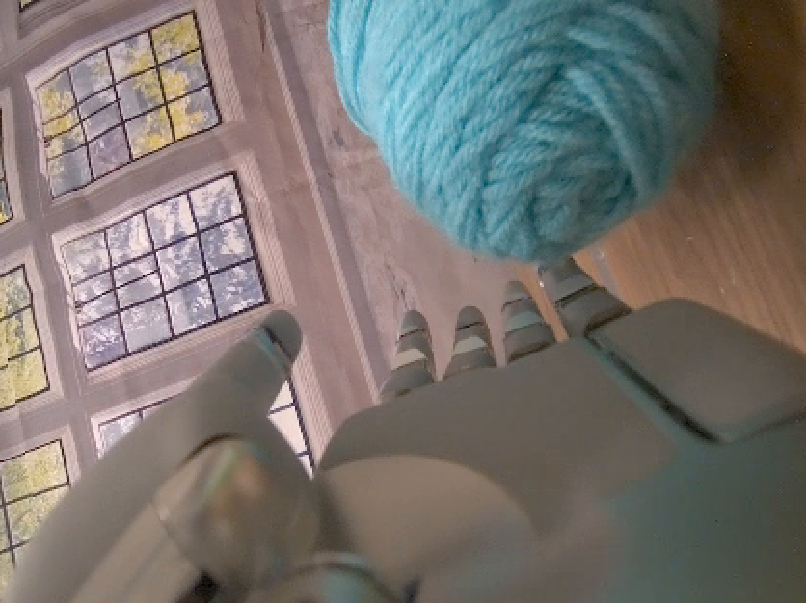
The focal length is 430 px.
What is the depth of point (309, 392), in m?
0.525
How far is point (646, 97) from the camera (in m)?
0.105
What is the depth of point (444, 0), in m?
0.110
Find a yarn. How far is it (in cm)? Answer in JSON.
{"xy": [525, 18], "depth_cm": 10.3}
